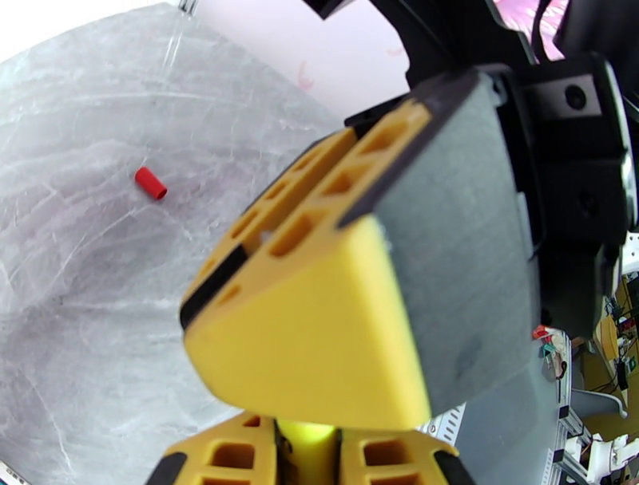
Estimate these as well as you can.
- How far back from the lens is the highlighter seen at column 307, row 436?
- I'd estimate 0.064 metres.
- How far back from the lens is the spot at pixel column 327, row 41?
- I'd estimate 0.525 metres.
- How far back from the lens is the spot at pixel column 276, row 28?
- I'd estimate 0.539 metres.
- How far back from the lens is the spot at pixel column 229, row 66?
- I'd estimate 0.484 metres.
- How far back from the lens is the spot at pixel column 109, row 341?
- I'd estimate 0.232 metres.
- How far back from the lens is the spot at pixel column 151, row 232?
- I'd estimate 0.296 metres.
